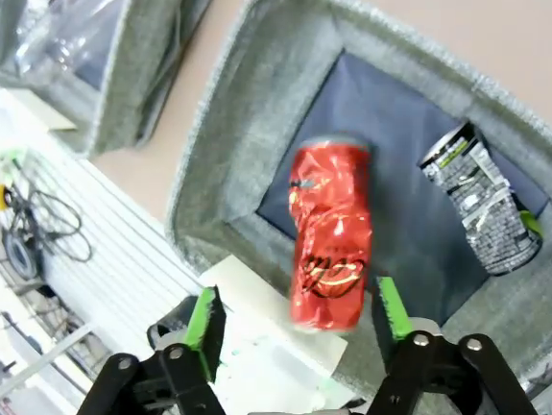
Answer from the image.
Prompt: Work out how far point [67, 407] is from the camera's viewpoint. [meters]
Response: Approximately 0.773 m.

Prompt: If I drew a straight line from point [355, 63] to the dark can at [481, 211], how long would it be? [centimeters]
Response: Just about 14.3 cm.

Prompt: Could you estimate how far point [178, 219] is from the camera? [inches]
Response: Estimated at 10.7 in.

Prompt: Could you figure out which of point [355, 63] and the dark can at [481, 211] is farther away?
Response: Point [355, 63], I'd say.

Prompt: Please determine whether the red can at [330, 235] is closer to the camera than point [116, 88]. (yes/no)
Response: Yes

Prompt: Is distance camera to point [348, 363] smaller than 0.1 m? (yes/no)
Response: No

